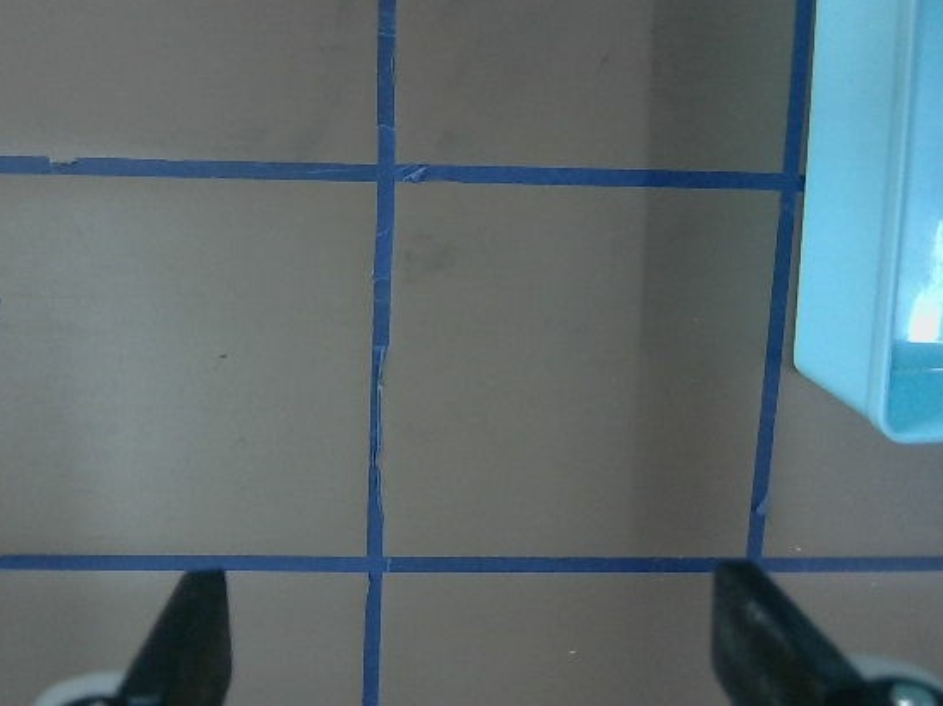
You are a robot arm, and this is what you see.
Moving straight along its axis, the tool tip reaches the level of the teal bin at (873, 319) after 24.5 cm.
To line the gripper up with the teal bin at (873, 319), it should move 22.3 cm to the right and 1.8 cm up.
